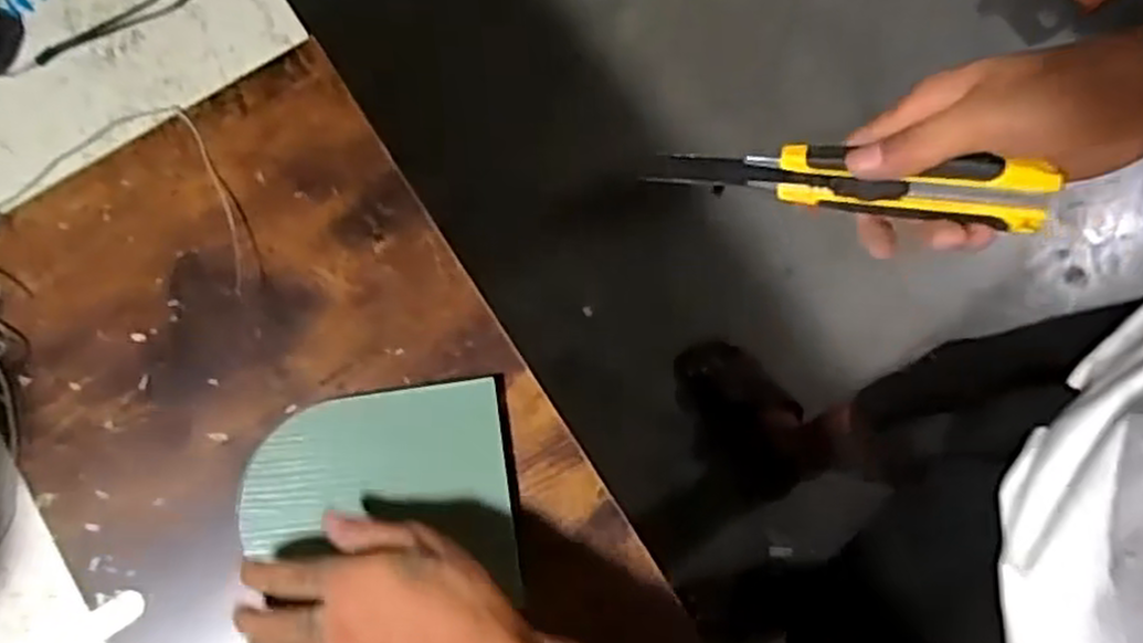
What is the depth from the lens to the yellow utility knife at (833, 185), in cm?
41.6
